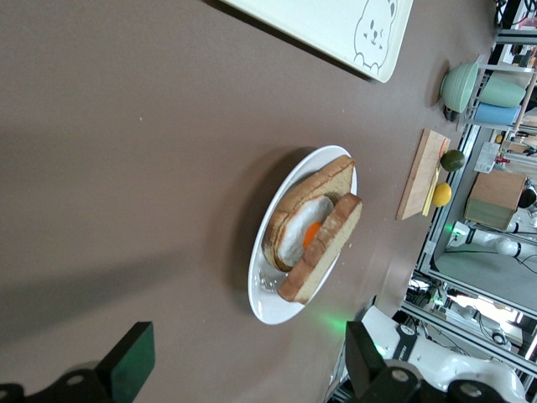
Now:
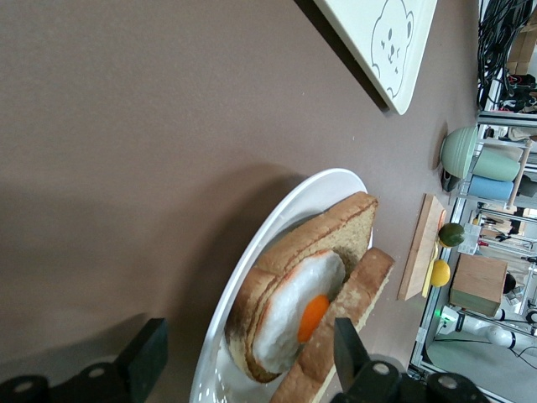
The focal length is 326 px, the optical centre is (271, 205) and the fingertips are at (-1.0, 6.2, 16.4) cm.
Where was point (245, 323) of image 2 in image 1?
[272, 239]
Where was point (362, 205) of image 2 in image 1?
[343, 165]
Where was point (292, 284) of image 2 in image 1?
[298, 217]
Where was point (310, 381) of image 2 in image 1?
[308, 267]
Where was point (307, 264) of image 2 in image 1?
[307, 205]
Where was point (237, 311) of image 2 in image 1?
[267, 233]
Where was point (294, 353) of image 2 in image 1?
[301, 255]
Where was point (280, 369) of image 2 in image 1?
[294, 264]
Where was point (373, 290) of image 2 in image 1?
[344, 219]
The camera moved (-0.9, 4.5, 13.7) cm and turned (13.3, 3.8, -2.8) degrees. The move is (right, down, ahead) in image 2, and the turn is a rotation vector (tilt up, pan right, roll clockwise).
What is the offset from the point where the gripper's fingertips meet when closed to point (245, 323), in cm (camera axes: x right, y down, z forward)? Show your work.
Same point in image 1: (272, 239)
Lens distortion: small
With the camera's turn undone = (272, 239) rotated by (-13.3, -3.8, 2.8) degrees = (246, 318)
Disparity in y = 318 − 323 = -5 px, too small to triangulate
Estimated depth ≈ 15.6 cm
Right of the camera = (x − centre x) × depth ÷ focal length = (245 − 271) × 15.6 ÷ 326 = -1.2 cm
Down from the camera = (y − centre y) × depth ÷ focal length = (323 − 205) × 15.6 ÷ 326 = 5.6 cm
From the fingertips = (right, down, depth) − fingertips = (-1.2, 5.6, 15.6) − (-1.0, 6.2, 16.4) = (-0.2, -0.6, -0.8) cm
Would closing now pinch that exact spot? yes
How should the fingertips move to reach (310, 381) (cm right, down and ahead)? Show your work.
Same point in image 1: (308, 267)
Lens distortion: small
With the camera's turn undone = (308, 267) rotated by (-13.3, -3.8, 2.8) degrees = (283, 351)
Disparity in y = 351 − 381 = -30 px
Pixels from centre = 351 − 205 = 146 px
Depth = (focal length × move down − pixels from centre × move ahead) ÷ disparity = (326 × 4.5 − 146 × 13.7) ÷ (-30) = (1467 − 2000.2) ÷ (-30) = -533.2 ÷ (-30) = 17.8 cm
Right of the camera = (x − centre x) × depth ÷ focal length = (310 − 271) × 17.8 ÷ 326 = 2.1 cm
Down from the camera = (y − centre y) × depth ÷ focal length = (381 − 205) × 17.8 ÷ 326 = 9.6 cm
From the fingertips = (right, down, depth) − fingertips = (2.1, 9.6, 17.8) − (-1.0, 6.2, 16.4) = (3.1, 3.4, 1.4) cm
Would closing now pinch that exact spot? no
